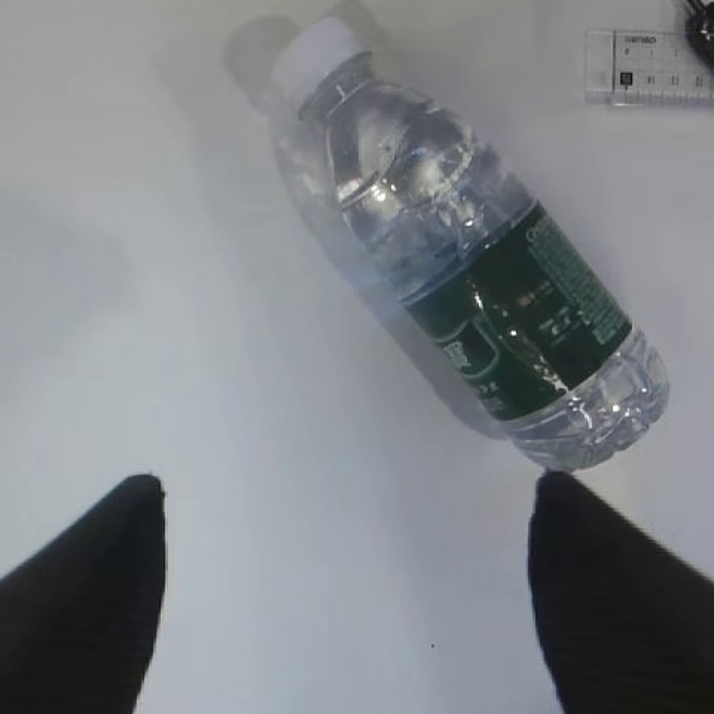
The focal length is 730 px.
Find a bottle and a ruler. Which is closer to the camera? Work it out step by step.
Bottle: pixel (467, 283), depth ≈ 24.0 cm
Ruler: pixel (690, 66), depth ≈ 29.6 cm
Depths: 24.0 < 29.6
Closer: bottle
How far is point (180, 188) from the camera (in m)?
0.282
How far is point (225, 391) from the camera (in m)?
0.286
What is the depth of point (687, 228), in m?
0.302
